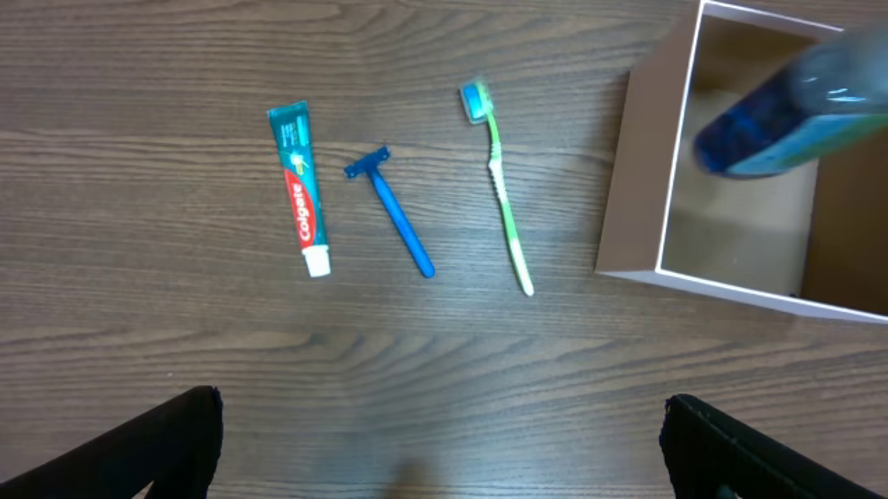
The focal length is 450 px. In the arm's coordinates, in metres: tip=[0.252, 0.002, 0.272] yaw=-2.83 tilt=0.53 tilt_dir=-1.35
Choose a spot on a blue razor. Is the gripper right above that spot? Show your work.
Blue razor: pixel (368, 165)
Going straight down, the gripper lands at: (424, 316)
Error right in the image: about -0.049 m
Error up in the image: about 0.123 m
Image right, in the arm's axes = (cos(yaw), sin(yaw)) = (cos(-2.83), sin(-2.83)) = (-0.952, -0.307)
Image up, in the arm's axes = (-sin(yaw), cos(yaw)) = (0.307, -0.952)
Move = error right * image right + error up * image up = -0.049 * (-0.952, -0.307) + 0.123 * (0.307, -0.952) = (0.084, -0.102) m
Goal = tip + move = (0.252, 0.002) + (0.084, -0.102) = (0.336, -0.100) m
Length of the move = sqrt(0.084^2 + (-0.102)^2) = 0.132 m
Lined up (within 0.02 m)? 0.132 >= 0.02, so no
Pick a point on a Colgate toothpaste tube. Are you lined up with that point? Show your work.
Colgate toothpaste tube: pixel (287, 117)
Going straight down, the gripper lands at: (424, 316)
Error right in the image: about -0.116 m
Error up in the image: about 0.164 m
Image right, in the arm's axes = (cos(yaw), sin(yaw)) = (cos(-2.83), sin(-2.83)) = (-0.952, -0.307)
Image up, in the arm's axes = (-sin(yaw), cos(yaw)) = (0.307, -0.952)
Move = error right * image right + error up * image up = -0.116 * (-0.952, -0.307) + 0.164 * (0.307, -0.952) = (0.161, -0.121) m
Goal = tip + move = (0.252, 0.002) + (0.161, -0.121) = (0.413, -0.119) m
Length of the move = sqrt(0.161^2 + (-0.121)^2) = 0.201 m
Lined up (within 0.02 m)? 0.201 >= 0.02, so no
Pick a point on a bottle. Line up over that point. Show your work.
Bottle: pixel (819, 106)
Going straight down, the gripper lands at: (424, 316)
Error right in the image: about 0.196 m
Error up in the image: about 0.119 m
Image right, in the arm's axes = (cos(yaw), sin(yaw)) = (cos(-2.83), sin(-2.83)) = (-0.952, -0.307)
Image up, in the arm's axes = (-sin(yaw), cos(yaw)) = (0.307, -0.952)
Move = error right * image right + error up * image up = 0.196 * (-0.952, -0.307) + 0.119 * (0.307, -0.952) = (-0.150, -0.173) m
Goal = tip + move = (0.252, 0.002) + (-0.150, -0.173) = (0.102, -0.171) m
Length of the move = sqrt((-0.150)^2 + (-0.173)^2) = 0.229 m
Lined up before moving (within 0.02 m)? 0.229 >= 0.02, so no
